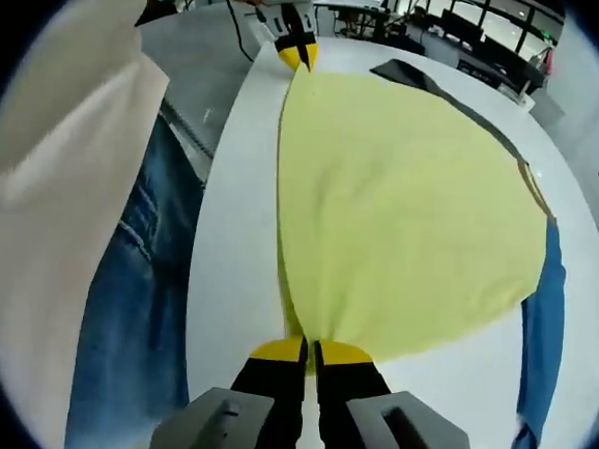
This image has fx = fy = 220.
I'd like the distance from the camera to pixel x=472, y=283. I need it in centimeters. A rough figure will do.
13 cm.
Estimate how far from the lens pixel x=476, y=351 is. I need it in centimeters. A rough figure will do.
11 cm.
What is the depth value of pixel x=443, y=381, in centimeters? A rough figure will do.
10 cm.
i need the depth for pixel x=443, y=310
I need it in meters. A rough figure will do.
0.12 m.
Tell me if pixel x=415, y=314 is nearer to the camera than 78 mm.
Nope.
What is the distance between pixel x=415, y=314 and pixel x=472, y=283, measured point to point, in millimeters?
66 mm.
